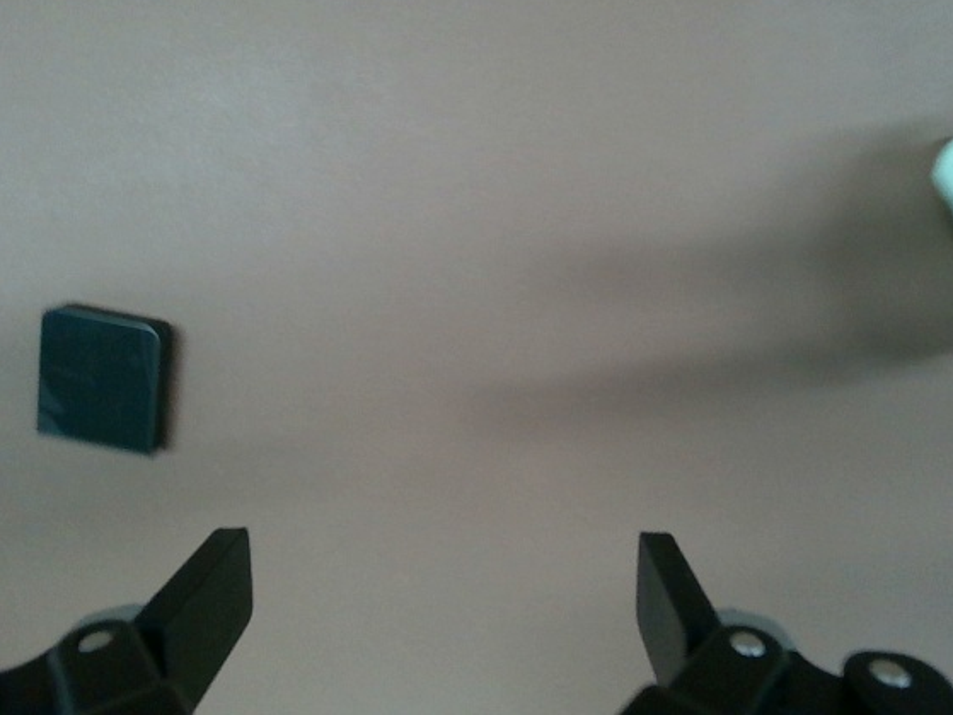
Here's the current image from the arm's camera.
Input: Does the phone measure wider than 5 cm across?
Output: Yes.
